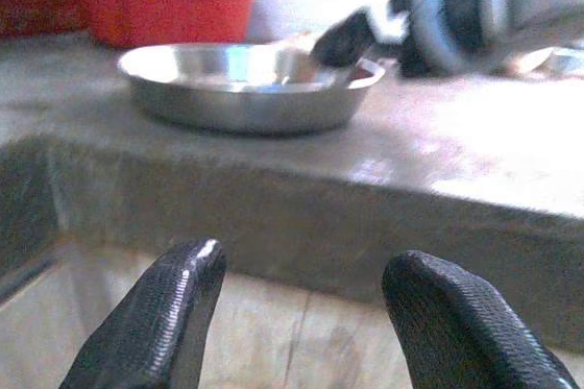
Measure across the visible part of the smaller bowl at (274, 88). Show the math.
Physical span ~ 15.4 cm
Endpoints: (131, 88), (368, 88)
Span in pixels = 368 - 131 = 237 px
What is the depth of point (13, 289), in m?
0.262
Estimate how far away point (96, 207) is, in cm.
26.9
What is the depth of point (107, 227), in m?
0.277
